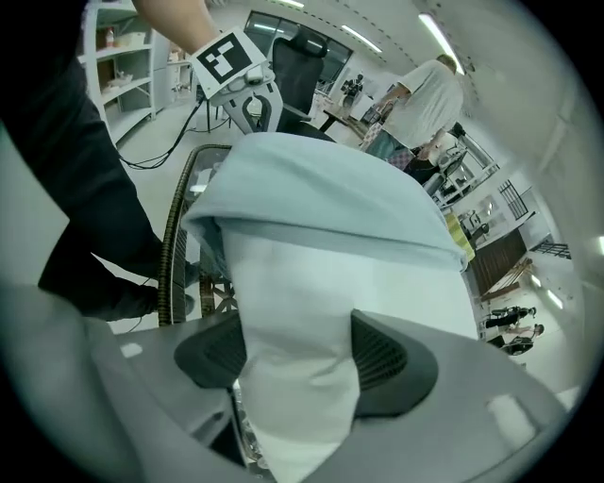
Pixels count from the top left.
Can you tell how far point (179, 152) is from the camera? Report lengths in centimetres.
about 104.6 centimetres
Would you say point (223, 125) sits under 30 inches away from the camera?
nope
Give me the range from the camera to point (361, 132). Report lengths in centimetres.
about 360.4 centimetres
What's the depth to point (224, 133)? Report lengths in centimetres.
about 137.0 centimetres
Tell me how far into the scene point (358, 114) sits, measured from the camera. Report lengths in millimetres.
about 4042 millimetres
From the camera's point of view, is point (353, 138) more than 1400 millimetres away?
yep
